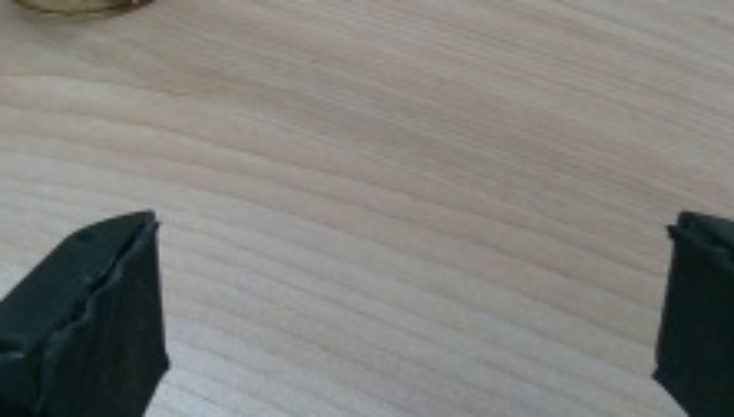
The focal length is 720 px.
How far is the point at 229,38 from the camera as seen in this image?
21.9 cm

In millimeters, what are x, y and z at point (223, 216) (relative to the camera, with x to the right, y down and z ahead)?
(-36, 2, 180)

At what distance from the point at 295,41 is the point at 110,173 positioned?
6.9cm

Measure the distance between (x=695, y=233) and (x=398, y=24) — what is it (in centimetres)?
14.7

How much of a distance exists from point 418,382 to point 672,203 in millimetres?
81

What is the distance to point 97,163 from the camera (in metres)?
0.190

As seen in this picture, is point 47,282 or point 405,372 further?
point 405,372

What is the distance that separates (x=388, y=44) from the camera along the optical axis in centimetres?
21.6

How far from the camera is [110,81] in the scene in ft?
0.684

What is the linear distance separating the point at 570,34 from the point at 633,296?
0.293 feet

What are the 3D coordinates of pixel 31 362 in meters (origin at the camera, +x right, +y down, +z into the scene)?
(-0.031, 0.014, 0.066)

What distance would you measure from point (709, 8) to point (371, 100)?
0.112 meters

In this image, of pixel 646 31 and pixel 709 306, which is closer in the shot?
pixel 709 306

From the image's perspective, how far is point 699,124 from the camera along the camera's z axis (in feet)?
0.646

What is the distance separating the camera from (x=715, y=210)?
0.180m

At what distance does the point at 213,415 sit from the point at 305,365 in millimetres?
22

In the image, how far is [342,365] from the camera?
157 millimetres

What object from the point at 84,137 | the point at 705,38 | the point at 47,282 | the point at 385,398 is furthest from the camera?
the point at 705,38

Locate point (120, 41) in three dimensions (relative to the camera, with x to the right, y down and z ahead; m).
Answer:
(-0.076, -0.051, 0.219)

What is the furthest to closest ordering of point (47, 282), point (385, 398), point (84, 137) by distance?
point (84, 137) > point (385, 398) > point (47, 282)

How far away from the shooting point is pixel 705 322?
0.289ft

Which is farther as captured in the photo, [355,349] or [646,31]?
[646,31]

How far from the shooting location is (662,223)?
7.00 inches
